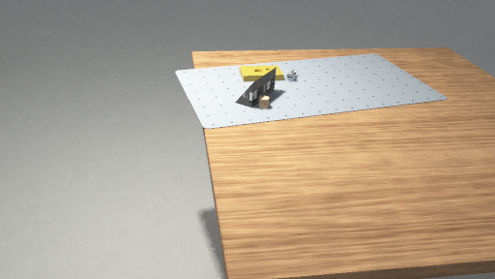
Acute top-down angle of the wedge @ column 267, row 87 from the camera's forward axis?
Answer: 28 degrees
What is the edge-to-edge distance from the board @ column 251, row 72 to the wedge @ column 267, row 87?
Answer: 3.4 cm
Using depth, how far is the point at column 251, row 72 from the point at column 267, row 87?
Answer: 12.1 cm
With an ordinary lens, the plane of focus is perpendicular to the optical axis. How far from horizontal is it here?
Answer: 59 degrees
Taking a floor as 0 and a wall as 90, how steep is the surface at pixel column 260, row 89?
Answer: 90 degrees
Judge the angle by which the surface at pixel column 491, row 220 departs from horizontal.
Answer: 0 degrees
